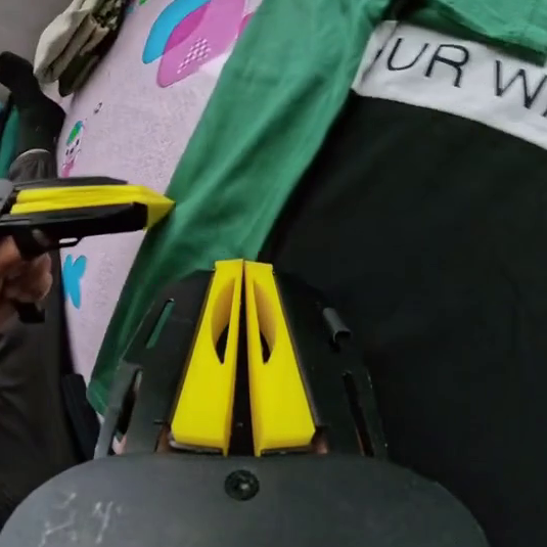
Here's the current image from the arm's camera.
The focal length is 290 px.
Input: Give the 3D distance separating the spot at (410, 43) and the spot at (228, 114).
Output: 13.3cm or so.
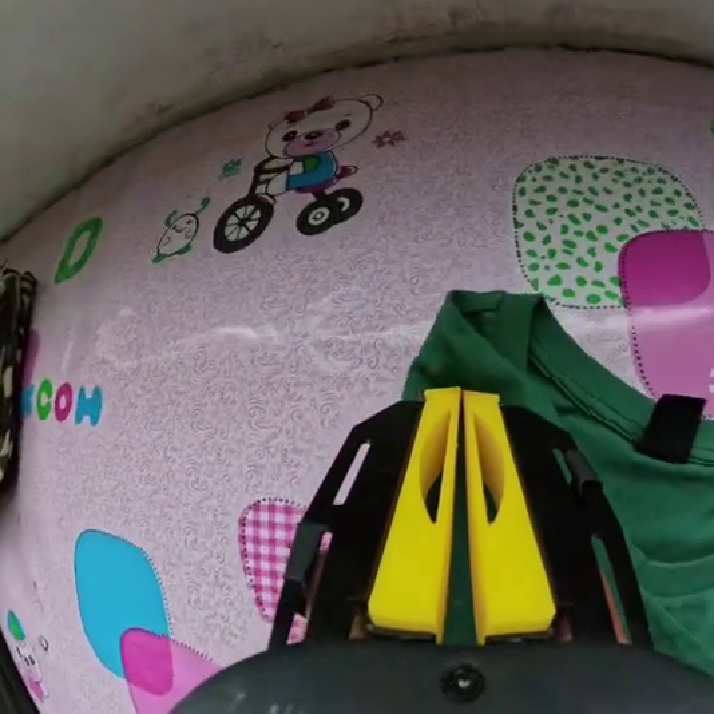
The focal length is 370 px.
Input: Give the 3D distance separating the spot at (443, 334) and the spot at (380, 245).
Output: 8.2cm or so.
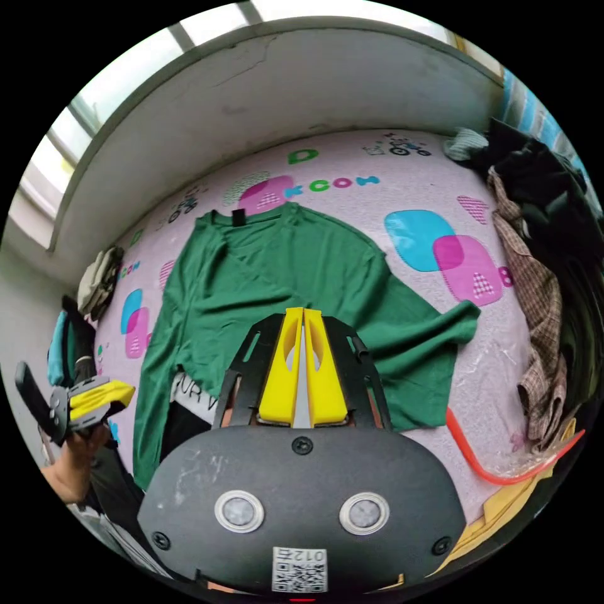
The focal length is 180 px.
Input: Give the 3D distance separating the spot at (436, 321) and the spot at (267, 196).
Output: 36.6cm or so.
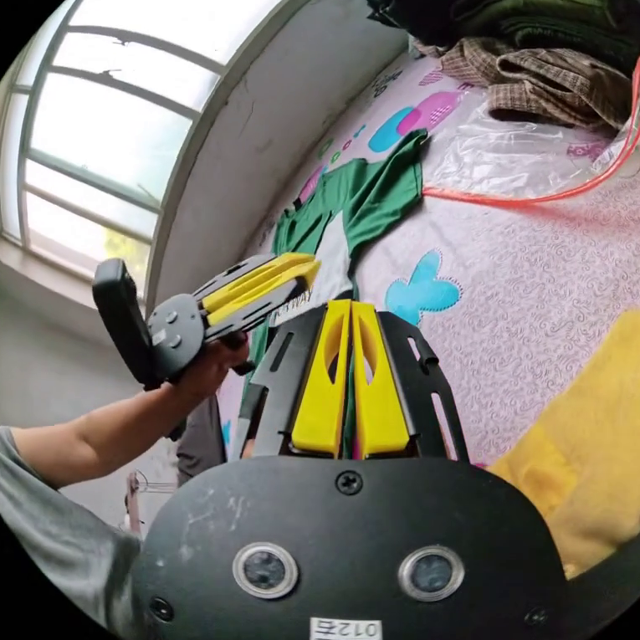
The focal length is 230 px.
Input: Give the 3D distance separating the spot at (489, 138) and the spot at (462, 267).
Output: 18.2cm or so.
